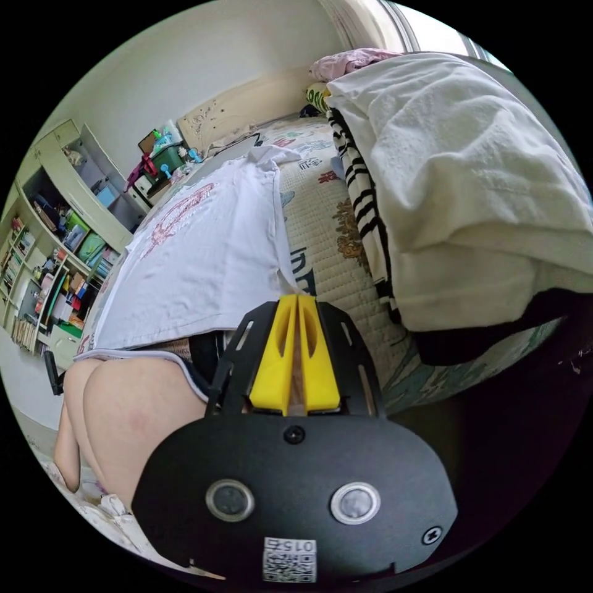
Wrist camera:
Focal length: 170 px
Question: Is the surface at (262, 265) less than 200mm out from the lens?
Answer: no

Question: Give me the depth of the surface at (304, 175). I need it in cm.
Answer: 39.2cm

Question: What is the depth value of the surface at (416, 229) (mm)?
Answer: 92mm

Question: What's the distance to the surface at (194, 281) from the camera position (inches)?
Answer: 11.5in

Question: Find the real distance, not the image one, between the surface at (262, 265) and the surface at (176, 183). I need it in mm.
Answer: 1894mm

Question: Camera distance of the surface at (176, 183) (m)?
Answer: 1.254m

